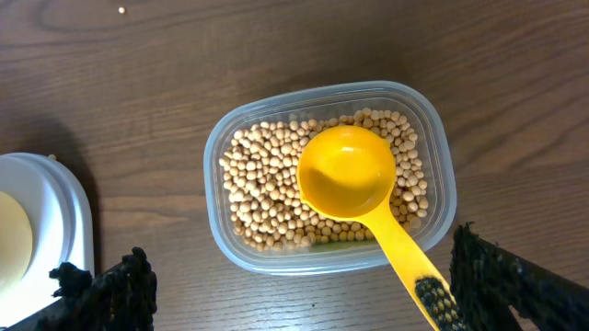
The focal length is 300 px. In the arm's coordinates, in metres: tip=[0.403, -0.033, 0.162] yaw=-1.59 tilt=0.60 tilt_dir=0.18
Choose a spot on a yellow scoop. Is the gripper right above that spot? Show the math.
Yellow scoop: at (346, 175)
Spot straight below the gripper: (314, 240)
Offset right in the image ≈ 0.023 m
Offset up in the image ≈ 0.045 m
Image right, in the arm's axes = (cos(yaw), sin(yaw)) = (cos(-1.59), sin(-1.59)) = (-0.019, -1.000)
Image up, in the arm's axes = (-sin(yaw), cos(yaw)) = (1.000, -0.019)
Move = offset right × image right + offset up × image up = 0.023 × (-0.019, -1.000) + 0.045 × (1.000, -0.019) = (0.045, -0.024) m
Goal = tip + move = (0.403, -0.033) + (0.045, -0.024) = (0.448, -0.057) m
Length of the move = √(0.045² + (-0.024)²) = 0.051 m
Lined up (within 0.02 m)? 0.051 ≥ 0.02, so no
